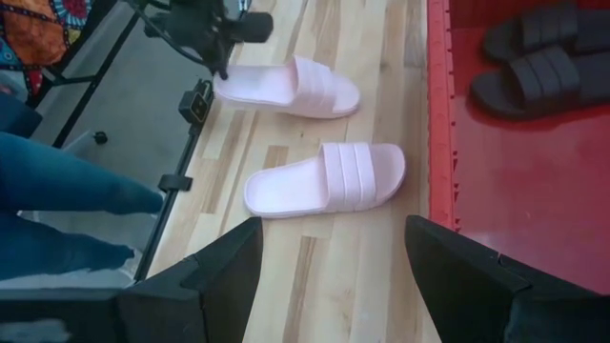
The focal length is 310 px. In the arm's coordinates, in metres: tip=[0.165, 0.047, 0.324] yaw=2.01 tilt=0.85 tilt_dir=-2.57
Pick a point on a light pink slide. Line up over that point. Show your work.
Light pink slide: at (344, 181)
Where the gripper would land: (352, 306)
Gap right in the image: about 0.000 m
Gap up in the image: about 0.157 m
Image right, in the arm's axes = (cos(yaw), sin(yaw)) = (cos(2.01), sin(2.01)) = (-0.425, 0.905)
Image up, in the arm's axes = (-sin(yaw), cos(yaw)) = (-0.905, -0.425)
Move = gap right * image right + gap up * image up = 0.000 * (-0.425, 0.905) + 0.157 * (-0.905, -0.425) = (-0.142, -0.067) m
Target = tip + move = (0.165, 0.047) + (-0.142, -0.067) = (0.023, -0.020) m
Distance to move = sqrt((-0.142)^2 + (-0.067)^2) = 0.157 m
Lined up to begin with (within 0.02 m)? 0.157 >= 0.02, so no
